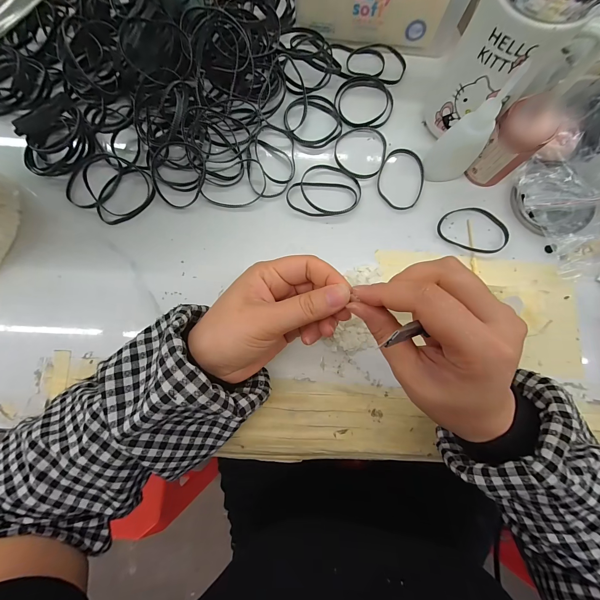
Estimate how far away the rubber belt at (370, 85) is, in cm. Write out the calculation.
Opposite edges: (333, 102), (393, 102)
Actual size ≈ 6.7 cm
Size in the image = 393 − 333 = 60 px
Focal length ≈ 270 px
Depth = focal length × actual size / size in the image = 270 × 6.7 / 60 = 30.1 cm
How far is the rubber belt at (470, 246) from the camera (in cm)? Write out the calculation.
Opposite edges: (441, 218), (507, 243)
Actual size ≈ 7.4 cm
Size in the image = √((507 − 441)² + (243 − 218)²) = 71 px
Depth = focal length × actual size / size in the image = 270 × 7.4 / 71 = 28.1 cm
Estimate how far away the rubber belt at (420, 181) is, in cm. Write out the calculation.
Opposite edges: (400, 148), (400, 210)
Actual size ≈ 6.7 cm
Size in the image = 210 − 148 = 62 px
Depth = focal length × actual size / size in the image = 270 × 6.7 / 62 = 29.2 cm
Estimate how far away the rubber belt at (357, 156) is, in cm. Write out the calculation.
Opposite edges: (333, 153), (386, 153)
Actual size ≈ 5.7 cm
Size in the image = 386 − 333 = 53 px
Depth = focal length × actual size / size in the image = 270 × 5.7 / 53 = 29.0 cm
